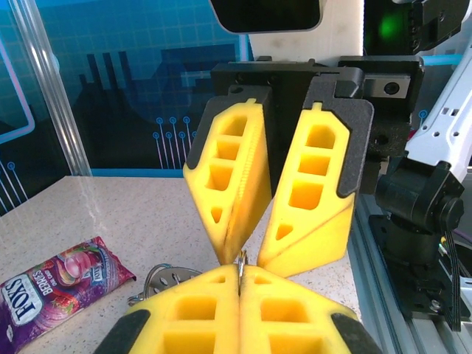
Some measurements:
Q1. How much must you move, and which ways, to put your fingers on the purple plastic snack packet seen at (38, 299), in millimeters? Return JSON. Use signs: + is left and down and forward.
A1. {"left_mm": 256, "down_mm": 230, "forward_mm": 179}

